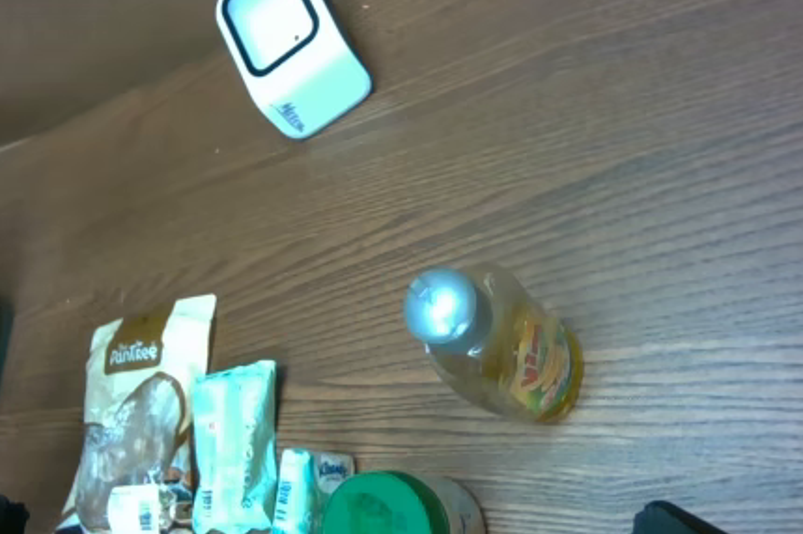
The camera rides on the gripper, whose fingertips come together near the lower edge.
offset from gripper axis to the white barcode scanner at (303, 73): 0.034 meters to the left, 0.040 meters up.
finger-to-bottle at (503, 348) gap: 0.177 meters.
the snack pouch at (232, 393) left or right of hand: Left.
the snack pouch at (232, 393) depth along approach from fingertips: 0.318 meters.
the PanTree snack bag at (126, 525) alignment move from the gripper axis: 0.173 meters to the left, 0.284 meters down.
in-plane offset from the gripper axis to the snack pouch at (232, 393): 0.085 meters to the left, 0.179 meters down.
